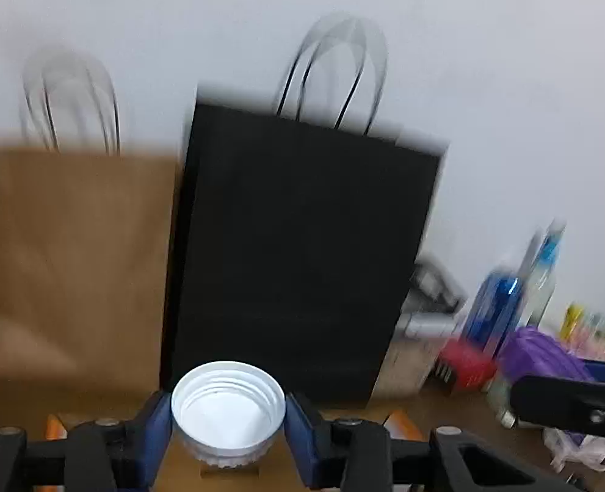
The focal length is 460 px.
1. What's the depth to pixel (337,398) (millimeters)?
about 536 millimeters
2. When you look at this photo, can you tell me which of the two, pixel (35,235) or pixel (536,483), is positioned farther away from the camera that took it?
pixel (35,235)
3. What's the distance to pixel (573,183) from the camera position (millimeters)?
about 702 millimeters
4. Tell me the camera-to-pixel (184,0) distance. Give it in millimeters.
about 419 millimeters
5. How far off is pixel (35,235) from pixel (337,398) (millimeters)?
about 395 millimeters
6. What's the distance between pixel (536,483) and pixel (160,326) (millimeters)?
about 434 millimeters
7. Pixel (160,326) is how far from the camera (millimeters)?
about 455 millimeters
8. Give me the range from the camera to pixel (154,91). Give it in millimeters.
about 444 millimeters
